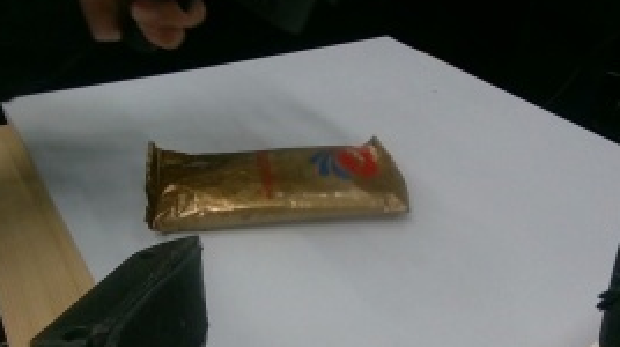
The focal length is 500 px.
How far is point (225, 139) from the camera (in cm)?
46.9
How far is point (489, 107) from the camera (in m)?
0.570
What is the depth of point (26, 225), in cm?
37.1
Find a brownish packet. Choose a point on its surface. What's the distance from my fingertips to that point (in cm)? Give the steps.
Where the fingertips would meet: at (392, 271), depth ≈ 11.2 cm
Brownish packet: at (274, 186), depth ≈ 37.1 cm
Ahead = object depth - fingertip depth = 37.1 - 11.2 = 25.9 cm
Right of the fingertips ≈ -6.7 cm
Down from the fingertips ≈ -4.8 cm
Distance = √(ahead² + right² + down²) = √(25.9² + (-6.7)² + (-4.8)²) = 27.2 cm
